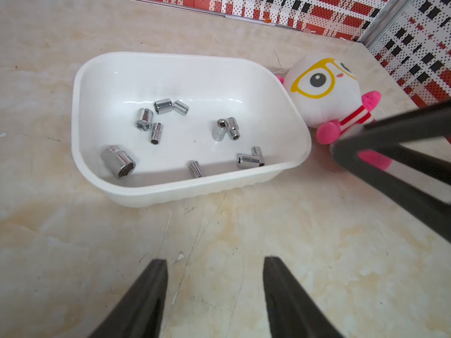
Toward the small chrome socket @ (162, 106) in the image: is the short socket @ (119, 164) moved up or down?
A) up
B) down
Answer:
A
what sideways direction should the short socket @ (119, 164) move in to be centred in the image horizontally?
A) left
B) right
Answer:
B
